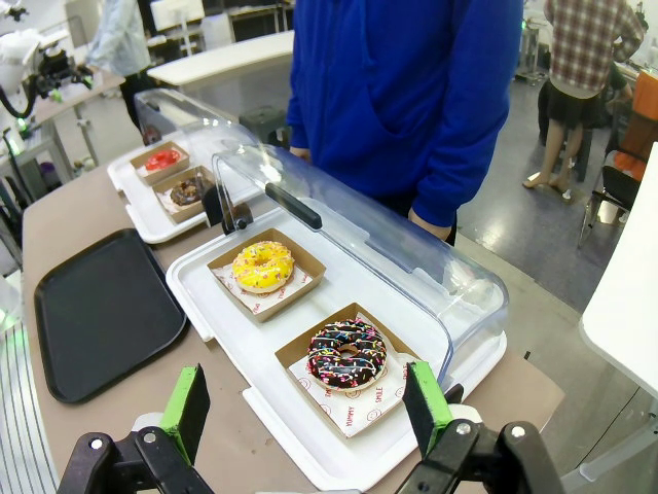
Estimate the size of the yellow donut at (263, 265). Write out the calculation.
Real size ≈ 9.1 cm
Edge pixels: (237, 280), (290, 254)
Apparent size = √((290 - 237)² + (280 - 254)²) = 59 px
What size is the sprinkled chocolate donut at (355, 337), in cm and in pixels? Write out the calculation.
Real size ≈ 9.2 cm
Edge pixels: (308, 354), (386, 354)
Apparent size = 386 - 308 = 78 px
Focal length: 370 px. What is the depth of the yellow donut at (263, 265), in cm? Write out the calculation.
Distance = focal length · real size / apparent size = 370 · 9.1 / 59 = 57.1 cm
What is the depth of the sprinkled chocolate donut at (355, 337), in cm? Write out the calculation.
Distance = focal length · real size / apparent size = 370 · 9.2 / 78 = 43.6 cm
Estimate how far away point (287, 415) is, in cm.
40.9
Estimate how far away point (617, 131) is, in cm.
164.0
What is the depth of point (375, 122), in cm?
52.4
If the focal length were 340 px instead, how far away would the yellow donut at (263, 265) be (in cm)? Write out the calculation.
Distance = focal length · real size / apparent size = 340 · 9.1 / 59 = 52.4 cm
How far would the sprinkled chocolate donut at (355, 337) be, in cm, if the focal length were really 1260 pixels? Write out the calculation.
Distance = focal length · real size / apparent size = 1260 · 9.2 / 78 = 148.6 cm
